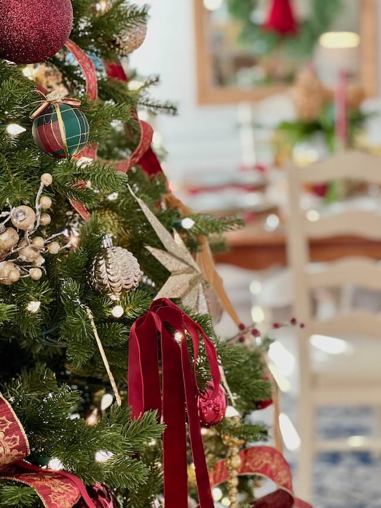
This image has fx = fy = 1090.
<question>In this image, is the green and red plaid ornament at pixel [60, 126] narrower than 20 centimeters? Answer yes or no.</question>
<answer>Yes.</answer>
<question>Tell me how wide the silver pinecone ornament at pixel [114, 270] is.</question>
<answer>Close to 7 centimeters.</answer>
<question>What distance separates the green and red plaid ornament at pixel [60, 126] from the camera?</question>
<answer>I'd estimate 144 centimeters.</answer>
